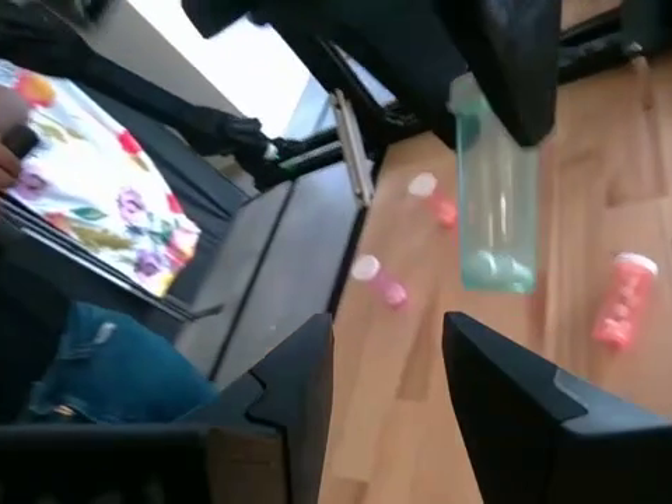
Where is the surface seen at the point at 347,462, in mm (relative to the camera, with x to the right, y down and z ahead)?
(11, 181, 390)

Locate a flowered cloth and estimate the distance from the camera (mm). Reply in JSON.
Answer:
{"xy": [77, 154], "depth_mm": 1924}

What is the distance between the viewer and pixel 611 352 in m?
0.305

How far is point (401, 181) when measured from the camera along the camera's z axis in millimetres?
568

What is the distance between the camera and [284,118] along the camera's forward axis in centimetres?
323.1

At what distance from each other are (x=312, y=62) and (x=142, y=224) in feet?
5.723

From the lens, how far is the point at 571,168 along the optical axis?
412 millimetres

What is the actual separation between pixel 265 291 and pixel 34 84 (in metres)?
1.254

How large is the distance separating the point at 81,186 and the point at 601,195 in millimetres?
1996

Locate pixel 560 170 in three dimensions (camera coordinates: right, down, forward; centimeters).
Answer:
(21.1, -7.7, 42.0)

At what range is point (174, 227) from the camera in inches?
87.27

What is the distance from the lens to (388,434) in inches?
14.97

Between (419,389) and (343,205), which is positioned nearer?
(419,389)

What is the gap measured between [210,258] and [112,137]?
71.1 centimetres

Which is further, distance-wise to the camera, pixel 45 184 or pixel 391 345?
pixel 45 184

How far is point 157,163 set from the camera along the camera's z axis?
7.314 ft

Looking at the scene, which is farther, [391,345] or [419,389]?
[391,345]

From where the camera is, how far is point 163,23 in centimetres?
266.5
